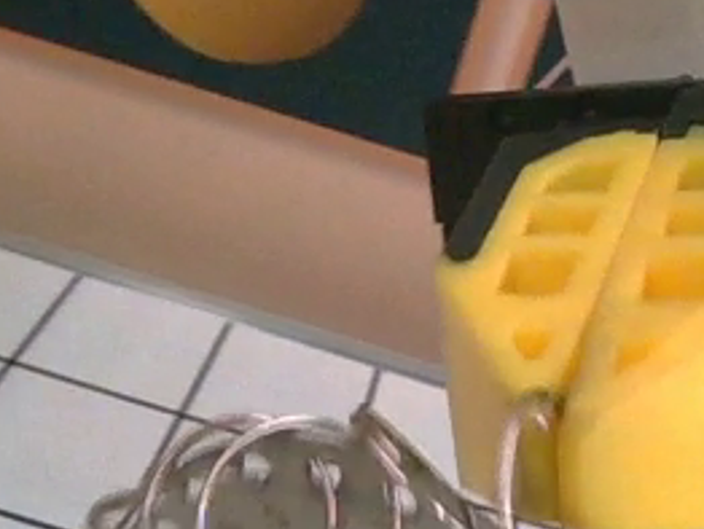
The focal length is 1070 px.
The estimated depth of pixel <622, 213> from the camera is 5.7 inches.
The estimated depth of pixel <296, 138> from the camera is 28.2 inches.
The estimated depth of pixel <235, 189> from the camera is 29.4 inches.
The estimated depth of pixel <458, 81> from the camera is 26.6 inches.
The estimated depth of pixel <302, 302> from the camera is 30.9 inches.
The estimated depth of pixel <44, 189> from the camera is 30.6 inches.
